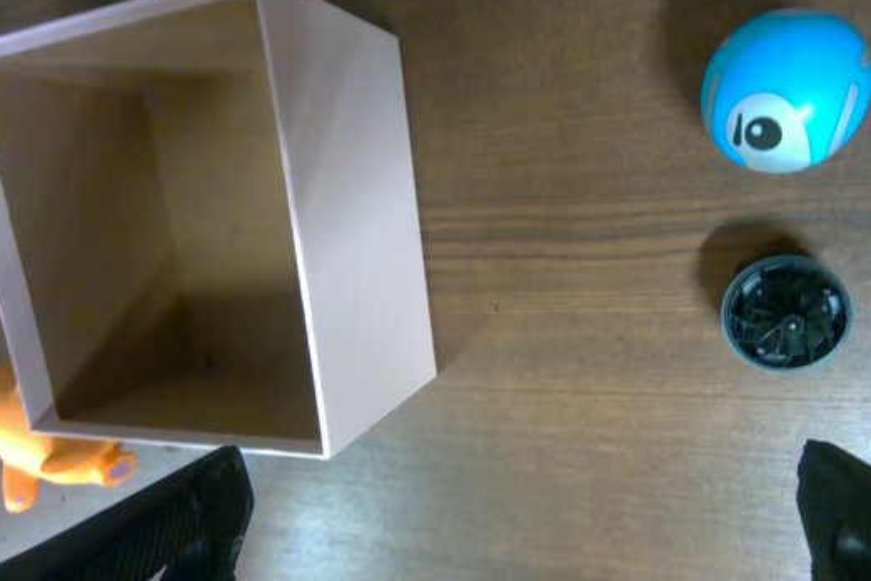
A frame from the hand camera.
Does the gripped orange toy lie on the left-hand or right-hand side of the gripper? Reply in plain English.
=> Left for the gripped orange toy.
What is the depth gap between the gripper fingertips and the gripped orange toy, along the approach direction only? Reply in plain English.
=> The gripped orange toy is 19.1 cm ahead.
